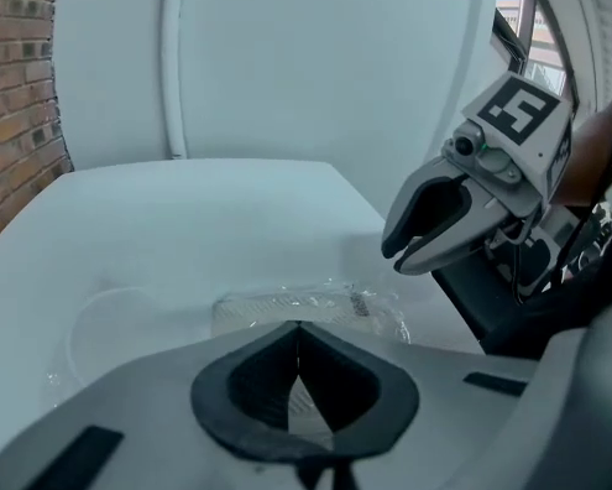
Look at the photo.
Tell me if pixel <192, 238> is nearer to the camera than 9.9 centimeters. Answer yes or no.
no

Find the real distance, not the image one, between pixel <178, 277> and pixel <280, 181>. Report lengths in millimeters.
267

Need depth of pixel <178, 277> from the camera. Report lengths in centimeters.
17.0

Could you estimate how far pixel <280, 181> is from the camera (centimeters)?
36.4

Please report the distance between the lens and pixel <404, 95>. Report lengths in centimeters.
46.2

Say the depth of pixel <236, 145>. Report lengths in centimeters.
47.0

